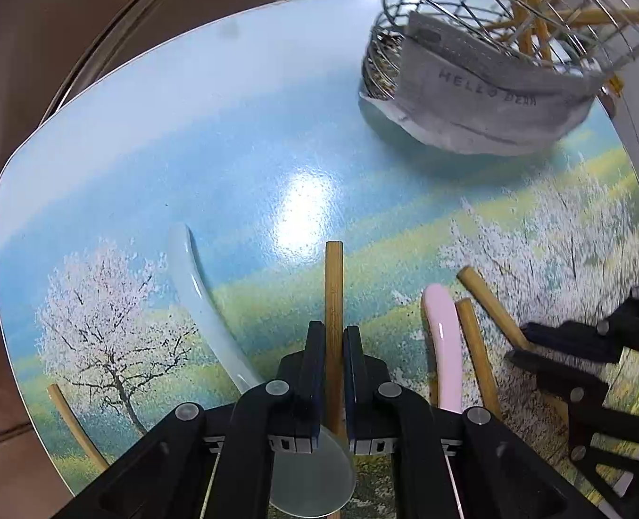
Query: What's the straight distance from the surface at <125, 116> over to the surface at <557, 192>? Report lengths in cm. Roughly is fine.
Result: About 29 cm.
Query: The surface at <557, 192> — depth? Report lengths in cm. Roughly is fine.
Result: About 15 cm.
Query: So how far away from us is the surface at <381, 135> in this picture? Report lengths in cm. Roughly is fine.
Result: About 14 cm.
Query: Determine whether the surface at <353, 73> is positioned at a distance of less than 9 cm from the camera.
Result: No.
Query: Estimate how far from the lens the surface at <575, 269> is. Report lengths in cm. Roughly is fine.
Result: About 14 cm.
